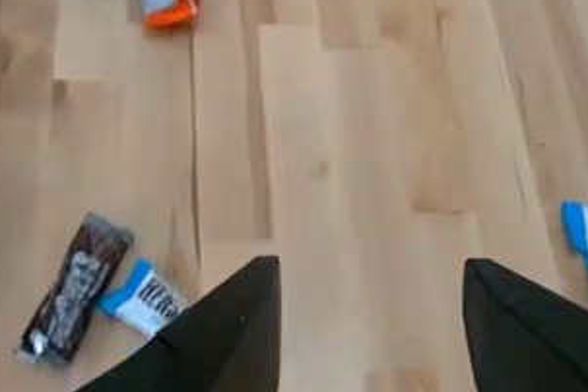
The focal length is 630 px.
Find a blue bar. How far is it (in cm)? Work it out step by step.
Location: (150, 301)
Opposite edges: (123, 321), (165, 279)
Size in pixels = √((165 - 123)² + (321 - 279)²) = 59 px
True size ≈ 3.1 cm
Distance = focal length × true size / size in pixels = 630 × 3.1 / 59 = 33.1 cm
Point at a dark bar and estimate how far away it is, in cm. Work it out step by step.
Location: (74, 286)
Opposite edges: (39, 362), (112, 225)
Size in pixels = √((112 - 39)² + (362 - 225)²) = 155 px
True size ≈ 7.8 cm
Distance = focal length × true size / size in pixels = 630 × 7.8 / 155 = 31.7 cm
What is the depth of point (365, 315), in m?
0.364
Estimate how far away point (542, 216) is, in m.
0.409
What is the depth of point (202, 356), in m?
0.070
